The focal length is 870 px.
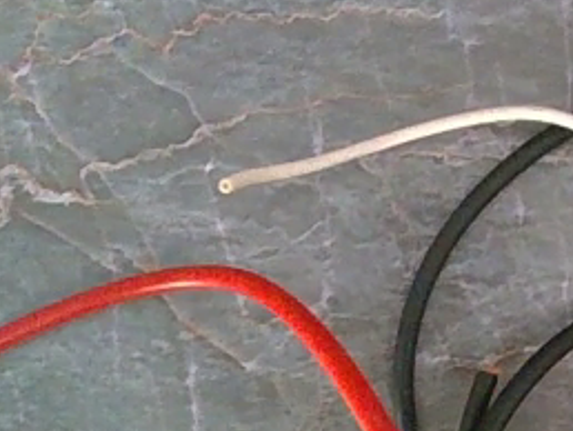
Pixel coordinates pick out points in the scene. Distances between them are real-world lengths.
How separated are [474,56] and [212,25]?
0.128 feet

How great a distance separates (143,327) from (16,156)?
3.1 centimetres

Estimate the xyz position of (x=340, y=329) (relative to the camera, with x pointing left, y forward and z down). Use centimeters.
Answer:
(-0.8, 13.0, 1.7)

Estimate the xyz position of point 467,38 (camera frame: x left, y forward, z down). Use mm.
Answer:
(-27, 129, -26)

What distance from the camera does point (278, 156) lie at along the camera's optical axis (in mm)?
133

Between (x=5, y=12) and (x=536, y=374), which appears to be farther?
(x=5, y=12)

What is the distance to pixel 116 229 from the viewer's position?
13.5cm

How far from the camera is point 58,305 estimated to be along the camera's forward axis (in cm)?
13.4

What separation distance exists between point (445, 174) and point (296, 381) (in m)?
0.038

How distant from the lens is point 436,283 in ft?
0.422

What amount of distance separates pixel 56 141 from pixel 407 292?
5.6cm

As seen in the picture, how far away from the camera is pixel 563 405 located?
0.125 m

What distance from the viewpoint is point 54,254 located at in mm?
136

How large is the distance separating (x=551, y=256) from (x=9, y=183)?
81mm

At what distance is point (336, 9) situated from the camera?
0.132 m

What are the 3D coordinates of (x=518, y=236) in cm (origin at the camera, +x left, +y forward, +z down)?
(-3.5, 12.7, 0.3)

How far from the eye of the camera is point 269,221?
132mm

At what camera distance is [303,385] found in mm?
131

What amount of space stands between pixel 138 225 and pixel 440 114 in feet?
0.157
